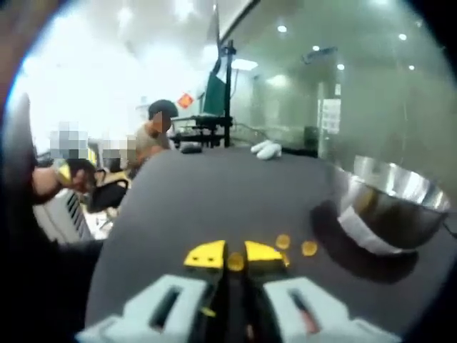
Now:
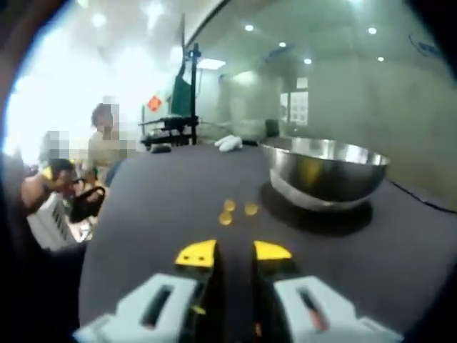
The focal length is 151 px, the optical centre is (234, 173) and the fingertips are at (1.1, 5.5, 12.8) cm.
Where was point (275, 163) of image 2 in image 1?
[348, 191]
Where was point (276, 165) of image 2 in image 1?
[349, 193]
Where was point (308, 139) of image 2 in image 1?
[373, 161]
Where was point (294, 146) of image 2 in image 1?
[359, 169]
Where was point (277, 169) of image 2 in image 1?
[350, 199]
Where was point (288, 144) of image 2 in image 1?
[352, 166]
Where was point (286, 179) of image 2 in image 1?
[359, 212]
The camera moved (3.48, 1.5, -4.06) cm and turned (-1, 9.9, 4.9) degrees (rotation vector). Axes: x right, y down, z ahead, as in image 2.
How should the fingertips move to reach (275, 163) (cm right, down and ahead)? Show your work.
Same point in image 1: (348, 191)
Lens distortion: too large to triangulate
Estimated depth ≈ 15.9 cm
Right of the camera ≈ 4.5 cm
Down from the camera ≈ -1.0 cm
From the fingertips = (right, down, depth) − fingertips = (4.5, -1.0, 15.9) − (1.1, 5.5, 12.8) = (3.4, -6.5, 3.1) cm
Is that point where the fingertips would close? no
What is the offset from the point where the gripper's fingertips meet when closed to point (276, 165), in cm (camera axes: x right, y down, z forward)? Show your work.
Same point in image 1: (349, 193)
Lens distortion: too large to triangulate
Estimated depth ≈ 16.0 cm
Right of the camera ≈ 4.6 cm
Down from the camera ≈ -0.9 cm
From the fingertips = (right, down, depth) − fingertips = (4.6, -0.9, 16.0) − (1.1, 5.5, 12.8) = (3.5, -6.4, 3.2) cm
Is that point where the fingertips would close? no
